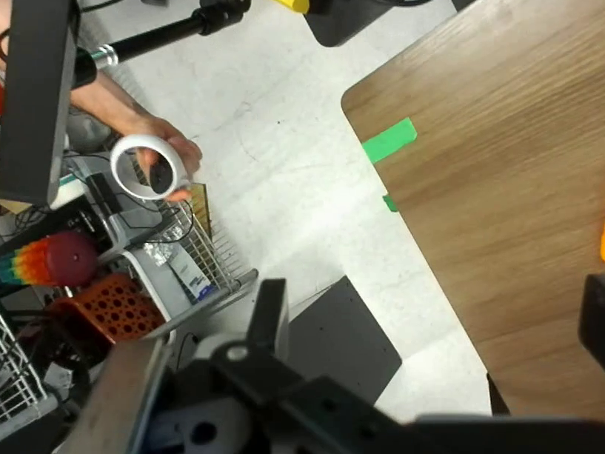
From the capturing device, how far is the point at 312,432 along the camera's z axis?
85 mm

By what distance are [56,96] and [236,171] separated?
49.56 inches

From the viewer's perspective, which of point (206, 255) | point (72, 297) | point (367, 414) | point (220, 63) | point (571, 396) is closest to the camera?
point (367, 414)

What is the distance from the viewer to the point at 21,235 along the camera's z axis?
5.170 feet

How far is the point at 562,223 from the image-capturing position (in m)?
0.498

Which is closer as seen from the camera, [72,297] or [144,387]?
[144,387]

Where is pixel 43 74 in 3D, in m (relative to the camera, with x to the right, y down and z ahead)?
(-0.159, -0.094, 0.349)

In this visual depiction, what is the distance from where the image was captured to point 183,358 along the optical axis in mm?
1793

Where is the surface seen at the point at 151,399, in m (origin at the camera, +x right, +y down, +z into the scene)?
(-0.027, 0.031, 0.100)

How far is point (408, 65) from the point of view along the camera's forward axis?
0.531 meters

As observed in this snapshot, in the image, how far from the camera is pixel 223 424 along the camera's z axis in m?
0.114

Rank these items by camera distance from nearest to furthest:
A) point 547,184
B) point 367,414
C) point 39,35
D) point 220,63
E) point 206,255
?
1. point 367,414
2. point 39,35
3. point 547,184
4. point 220,63
5. point 206,255

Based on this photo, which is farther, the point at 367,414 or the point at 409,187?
the point at 409,187

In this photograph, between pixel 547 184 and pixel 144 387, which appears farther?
pixel 547 184

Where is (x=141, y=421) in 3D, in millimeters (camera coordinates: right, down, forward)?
(-28, 33, 95)

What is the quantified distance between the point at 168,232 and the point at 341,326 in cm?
58.1

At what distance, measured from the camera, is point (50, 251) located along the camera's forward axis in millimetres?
1428

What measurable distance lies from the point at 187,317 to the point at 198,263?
0.670ft

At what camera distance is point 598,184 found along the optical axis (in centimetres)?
47.2

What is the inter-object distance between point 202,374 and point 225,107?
1.506 m

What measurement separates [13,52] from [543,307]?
491mm

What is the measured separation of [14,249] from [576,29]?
1571 mm

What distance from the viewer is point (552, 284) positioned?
51.8cm
